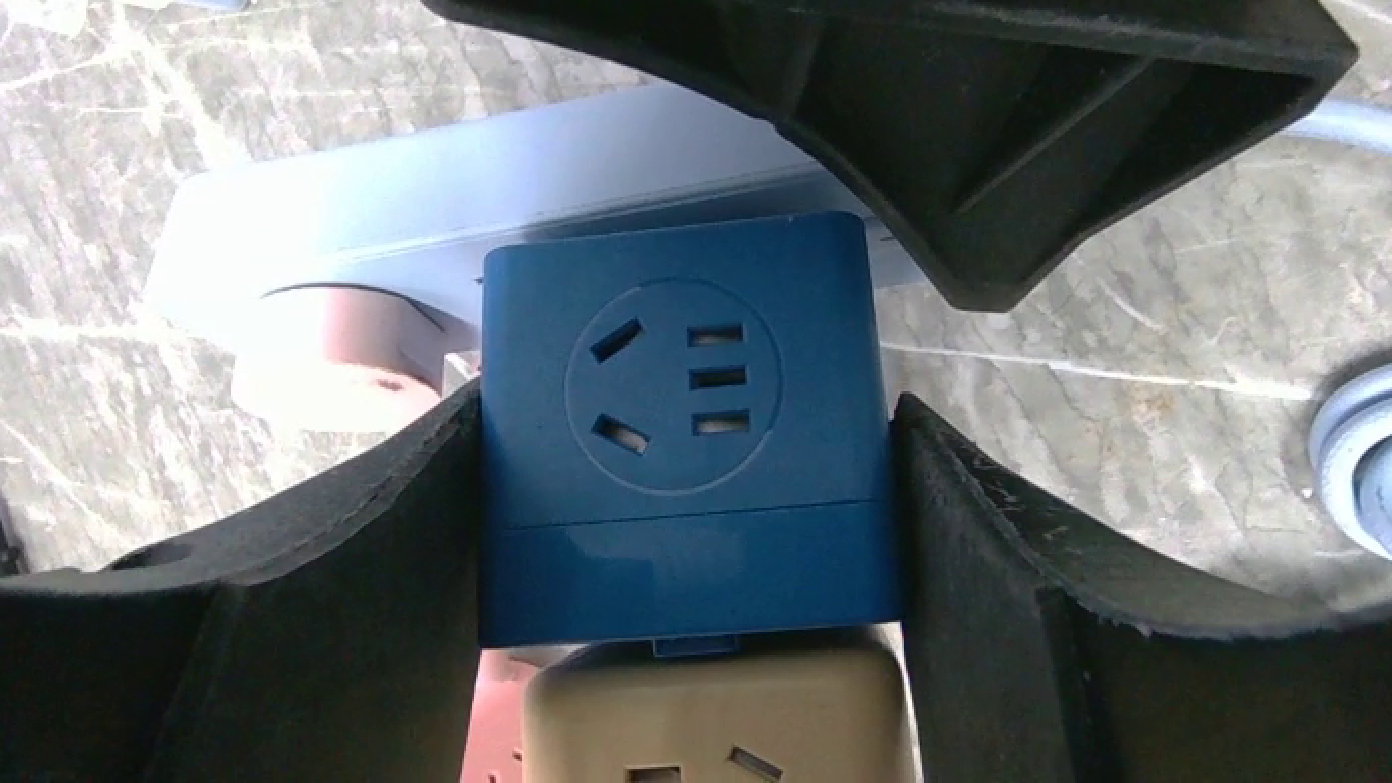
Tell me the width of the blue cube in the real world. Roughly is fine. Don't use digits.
Six centimetres
